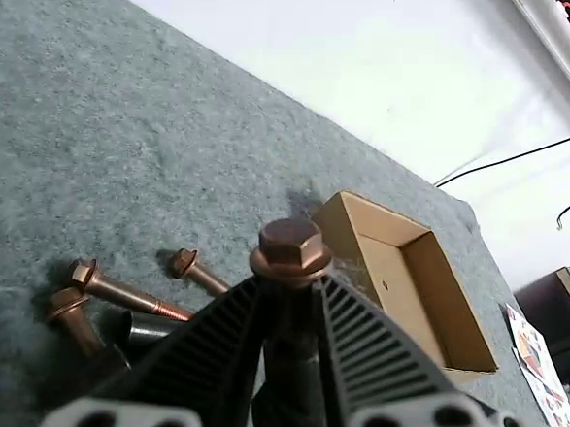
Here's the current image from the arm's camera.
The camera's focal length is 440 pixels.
Q: Estimate depth: the copper hex-head bolt seen at [291, 244].
a: 15.6 cm b: 32.0 cm c: 10.9 cm d: 22.4 cm
A: c
Q: Compute the depth of the spot at [251, 139] in camera coordinates.
a: 66.5 cm b: 39.9 cm
A: b
Q: Let me know the depth of the spot at [120, 356].
a: 8.7 cm b: 4.1 cm c: 18.5 cm d: 39.4 cm
A: c
Q: Kindly provide the distance between the copper hex-head bolt seen at [291, 244] and the spot at [508, 140].
a: 29.2 cm b: 64.1 cm c: 141.0 cm d: 309.8 cm
A: b
